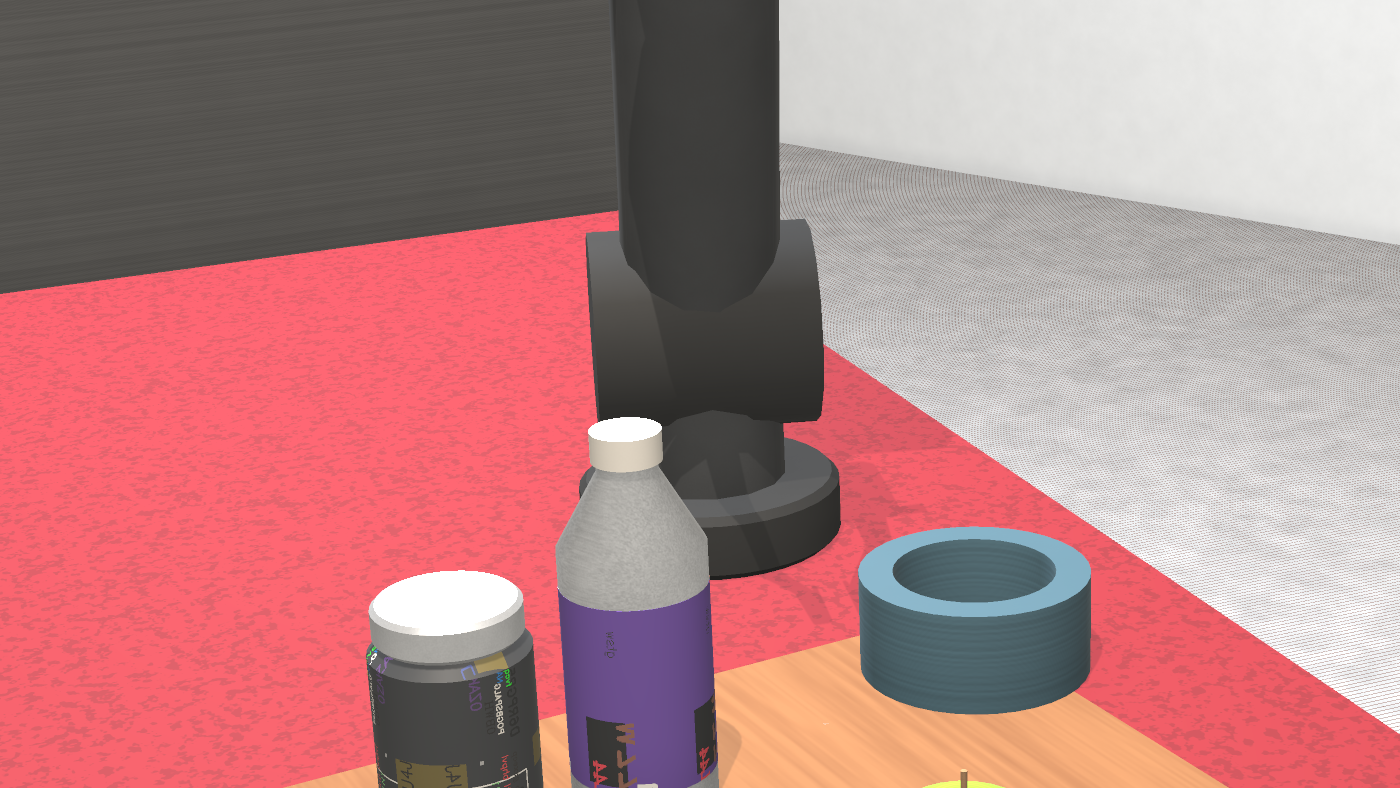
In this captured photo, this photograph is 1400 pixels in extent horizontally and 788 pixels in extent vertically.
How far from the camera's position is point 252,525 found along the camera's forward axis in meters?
1.375

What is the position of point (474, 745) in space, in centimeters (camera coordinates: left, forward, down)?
(8.4, 91.5, 13.1)

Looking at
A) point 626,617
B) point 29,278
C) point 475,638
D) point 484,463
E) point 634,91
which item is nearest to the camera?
point 475,638

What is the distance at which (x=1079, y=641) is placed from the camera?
1124 mm

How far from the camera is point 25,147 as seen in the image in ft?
6.004

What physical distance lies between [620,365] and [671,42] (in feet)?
0.575

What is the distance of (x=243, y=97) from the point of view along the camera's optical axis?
6.157 ft

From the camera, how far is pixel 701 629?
3.319 feet

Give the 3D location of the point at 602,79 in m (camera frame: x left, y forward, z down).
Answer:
(0.078, 1.974, -0.253)

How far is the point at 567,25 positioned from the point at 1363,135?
9.683ft

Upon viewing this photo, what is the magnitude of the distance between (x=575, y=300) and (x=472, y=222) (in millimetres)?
232

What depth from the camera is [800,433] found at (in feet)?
4.852

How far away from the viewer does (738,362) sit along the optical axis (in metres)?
1.249

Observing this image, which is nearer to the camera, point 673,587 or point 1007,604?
point 673,587

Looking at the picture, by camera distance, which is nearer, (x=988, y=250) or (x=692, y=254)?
(x=692, y=254)

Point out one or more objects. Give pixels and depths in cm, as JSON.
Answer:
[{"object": "bottle", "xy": [636, 623], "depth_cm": 99.3}]

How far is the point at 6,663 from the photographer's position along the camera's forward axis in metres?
1.212

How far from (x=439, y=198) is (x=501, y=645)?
1.079m
